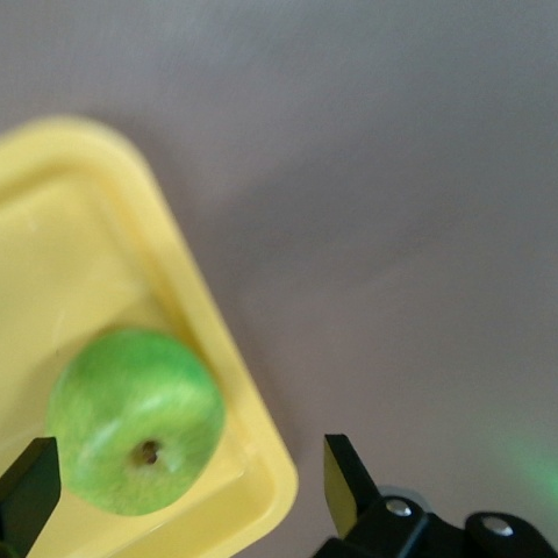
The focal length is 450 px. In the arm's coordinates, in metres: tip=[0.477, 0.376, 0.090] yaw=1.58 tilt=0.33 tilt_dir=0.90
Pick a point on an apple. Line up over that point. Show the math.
Apple: pixel (135, 422)
Spot straight below the gripper: (179, 407)
Offset right in the picture ≈ -0.018 m
Offset up in the picture ≈ -0.001 m
Picture right, in the arm's axes = (cos(yaw), sin(yaw)) = (cos(1.58), sin(1.58)) = (-0.009, 1.000)
Picture up, in the arm's axes = (-sin(yaw), cos(yaw)) = (-1.000, -0.009)
Move = offset right × picture right + offset up × picture up = -0.018 × (-0.009, 1.000) + (-0.001) × (-1.000, -0.009) = (0.001, -0.018) m
Goal = tip + move = (0.477, 0.376) + (0.001, -0.018) = (0.478, 0.358) m
Length of the move = √(0.001² + (-0.018)²) = 0.018 m
Lined up before moving (within 0.02 m)? 0.018 < 0.02, so yes
